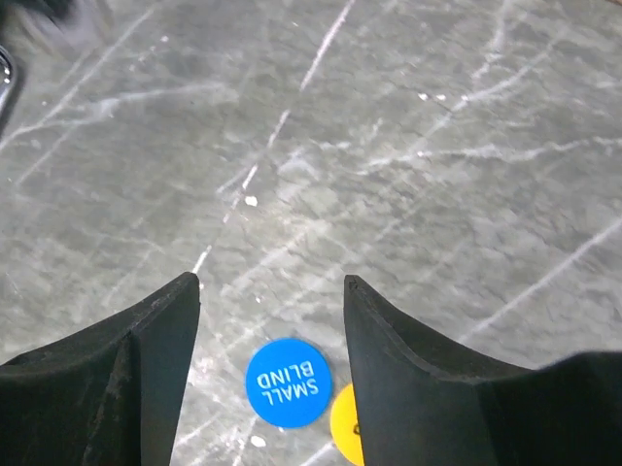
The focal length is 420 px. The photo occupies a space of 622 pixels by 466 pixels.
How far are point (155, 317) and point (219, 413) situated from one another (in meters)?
0.171

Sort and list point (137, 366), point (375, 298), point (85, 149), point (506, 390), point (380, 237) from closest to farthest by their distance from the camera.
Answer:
point (506, 390) < point (137, 366) < point (375, 298) < point (380, 237) < point (85, 149)

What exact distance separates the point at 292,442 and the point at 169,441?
0.148m

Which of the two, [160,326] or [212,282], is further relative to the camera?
[212,282]

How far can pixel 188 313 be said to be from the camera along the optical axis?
5.14 inches

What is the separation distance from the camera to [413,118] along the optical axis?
0.844ft

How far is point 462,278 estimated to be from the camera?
0.245m

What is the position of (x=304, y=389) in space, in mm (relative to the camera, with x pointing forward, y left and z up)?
(239, 4, -89)

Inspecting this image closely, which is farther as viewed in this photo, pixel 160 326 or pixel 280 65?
pixel 280 65

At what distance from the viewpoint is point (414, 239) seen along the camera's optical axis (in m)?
0.249

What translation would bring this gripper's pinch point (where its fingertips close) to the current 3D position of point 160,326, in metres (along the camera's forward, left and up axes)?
(-0.045, 0.023, -0.005)

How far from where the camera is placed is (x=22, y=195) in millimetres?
273

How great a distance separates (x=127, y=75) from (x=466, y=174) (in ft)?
0.745

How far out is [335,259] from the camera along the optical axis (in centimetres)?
25.2

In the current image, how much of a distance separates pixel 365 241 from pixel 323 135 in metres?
0.070

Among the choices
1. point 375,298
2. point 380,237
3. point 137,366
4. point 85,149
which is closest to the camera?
point 137,366

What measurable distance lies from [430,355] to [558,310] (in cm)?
19.7

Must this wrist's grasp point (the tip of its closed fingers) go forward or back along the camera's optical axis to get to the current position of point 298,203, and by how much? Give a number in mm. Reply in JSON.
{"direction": "forward", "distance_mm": 109}

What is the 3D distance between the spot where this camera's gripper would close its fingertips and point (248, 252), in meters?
0.110

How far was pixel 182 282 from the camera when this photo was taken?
0.132 m

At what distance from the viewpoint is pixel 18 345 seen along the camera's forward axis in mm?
262

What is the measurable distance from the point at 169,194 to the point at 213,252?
0.048m

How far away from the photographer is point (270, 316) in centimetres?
25.1

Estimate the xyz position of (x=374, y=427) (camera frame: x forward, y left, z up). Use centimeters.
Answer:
(9.4, -1.4, -4.3)

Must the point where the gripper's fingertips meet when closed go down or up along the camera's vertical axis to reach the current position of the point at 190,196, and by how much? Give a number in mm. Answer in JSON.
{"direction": "up", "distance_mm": 41}

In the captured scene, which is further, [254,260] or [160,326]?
[254,260]

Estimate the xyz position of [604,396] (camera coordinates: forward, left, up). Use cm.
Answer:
(3.2, -2.2, -1.2)
